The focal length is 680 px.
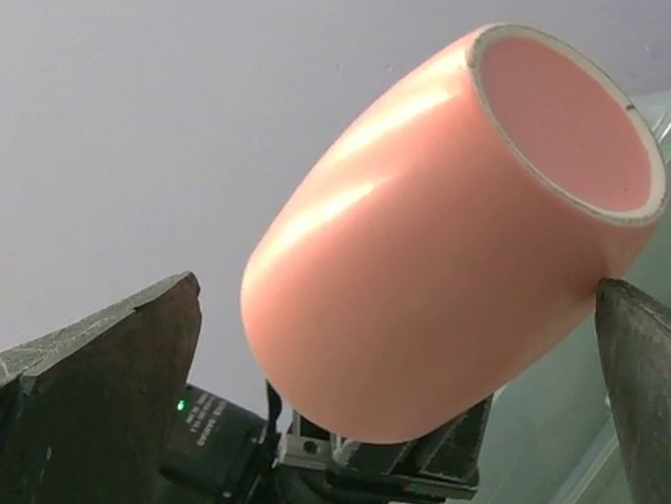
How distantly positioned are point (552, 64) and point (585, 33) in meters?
0.58

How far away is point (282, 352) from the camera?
0.596 ft

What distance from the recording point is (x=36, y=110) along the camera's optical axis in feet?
2.31

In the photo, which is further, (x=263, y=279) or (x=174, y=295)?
(x=263, y=279)

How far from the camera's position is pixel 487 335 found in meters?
0.15

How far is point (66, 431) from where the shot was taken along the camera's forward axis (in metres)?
0.10

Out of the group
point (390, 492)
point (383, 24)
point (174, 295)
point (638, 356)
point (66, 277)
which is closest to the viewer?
point (638, 356)

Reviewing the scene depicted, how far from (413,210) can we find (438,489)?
16.0 cm

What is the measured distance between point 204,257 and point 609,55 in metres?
0.47

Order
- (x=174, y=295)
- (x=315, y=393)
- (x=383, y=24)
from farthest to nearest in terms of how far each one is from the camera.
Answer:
(x=383, y=24) > (x=315, y=393) > (x=174, y=295)

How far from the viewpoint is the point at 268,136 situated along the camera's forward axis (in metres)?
0.69

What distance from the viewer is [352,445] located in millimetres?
249

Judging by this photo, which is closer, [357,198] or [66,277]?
[357,198]

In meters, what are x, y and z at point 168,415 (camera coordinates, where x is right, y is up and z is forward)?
(-0.032, -0.032, 0.140)

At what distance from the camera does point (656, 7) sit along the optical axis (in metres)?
0.66

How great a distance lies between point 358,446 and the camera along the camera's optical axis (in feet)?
0.81

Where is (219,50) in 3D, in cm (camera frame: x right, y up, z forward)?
(-11.4, 20.2, 68.5)

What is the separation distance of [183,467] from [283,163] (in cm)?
41.4

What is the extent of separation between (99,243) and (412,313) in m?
0.62

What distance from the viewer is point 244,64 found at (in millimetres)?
686

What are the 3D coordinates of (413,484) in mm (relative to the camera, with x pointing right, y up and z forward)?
(30, -87, 261)

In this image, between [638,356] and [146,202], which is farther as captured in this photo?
[146,202]

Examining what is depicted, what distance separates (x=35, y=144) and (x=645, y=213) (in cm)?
68.5
